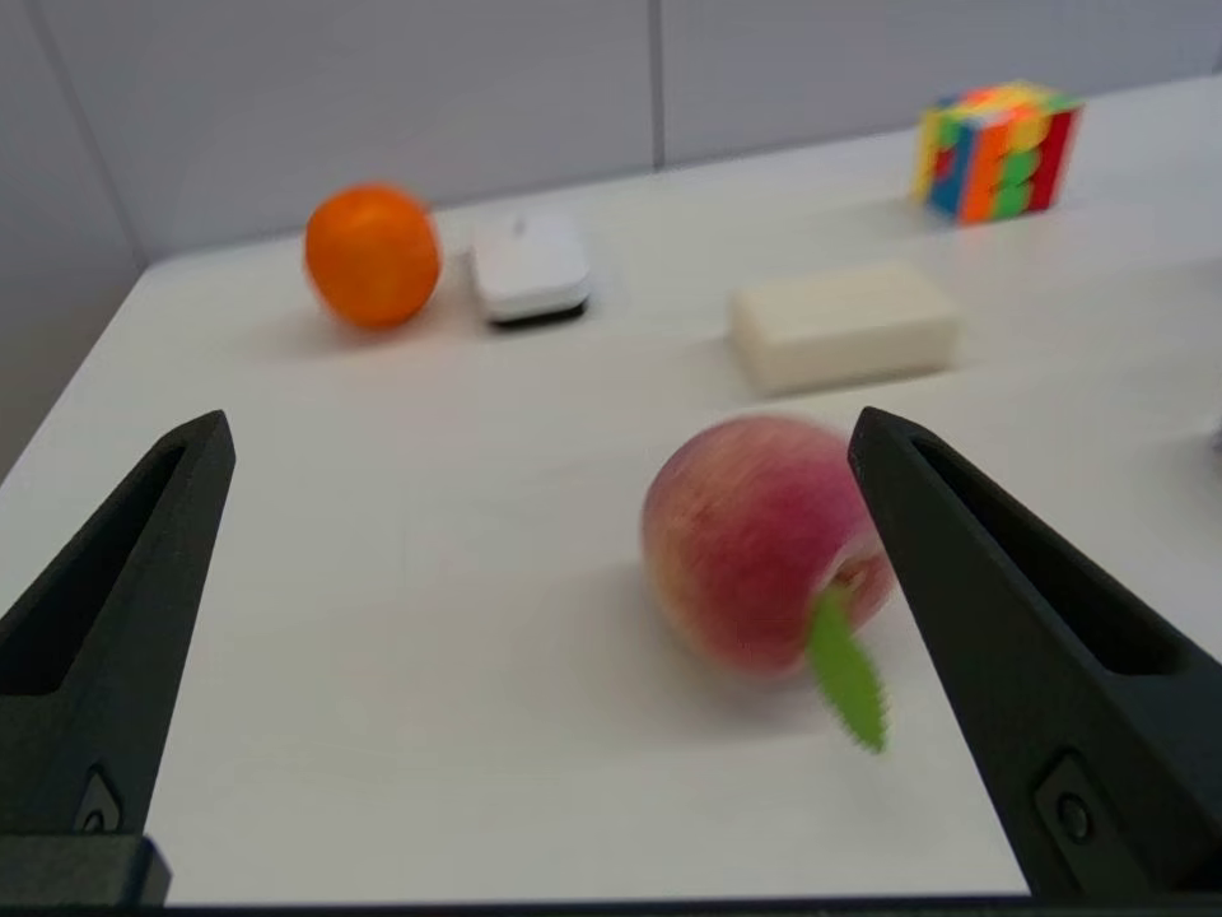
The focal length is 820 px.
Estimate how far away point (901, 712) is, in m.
0.233
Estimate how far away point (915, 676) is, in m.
0.241
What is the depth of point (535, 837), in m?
0.222
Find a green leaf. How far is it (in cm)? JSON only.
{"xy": [843, 666], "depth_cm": 20.3}
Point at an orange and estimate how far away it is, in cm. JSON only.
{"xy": [368, 237], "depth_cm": 43.3}
